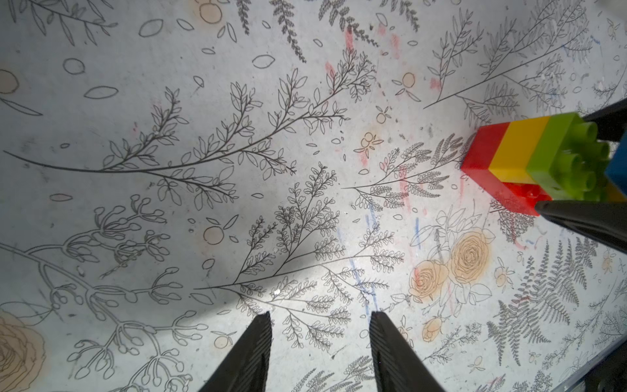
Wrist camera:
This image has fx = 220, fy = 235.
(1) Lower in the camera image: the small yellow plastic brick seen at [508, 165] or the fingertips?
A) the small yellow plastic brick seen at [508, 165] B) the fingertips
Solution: B
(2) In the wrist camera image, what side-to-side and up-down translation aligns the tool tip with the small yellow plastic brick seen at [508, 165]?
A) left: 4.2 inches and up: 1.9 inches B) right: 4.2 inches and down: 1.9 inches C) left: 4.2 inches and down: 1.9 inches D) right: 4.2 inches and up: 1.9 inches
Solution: D
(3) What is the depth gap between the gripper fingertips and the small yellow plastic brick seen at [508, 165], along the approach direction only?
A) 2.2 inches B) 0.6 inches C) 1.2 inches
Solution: A
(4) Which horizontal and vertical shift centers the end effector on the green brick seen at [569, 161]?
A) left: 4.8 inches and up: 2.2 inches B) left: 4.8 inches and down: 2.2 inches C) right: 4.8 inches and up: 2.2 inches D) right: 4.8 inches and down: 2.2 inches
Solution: C
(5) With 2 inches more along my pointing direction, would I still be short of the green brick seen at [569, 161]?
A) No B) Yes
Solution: A
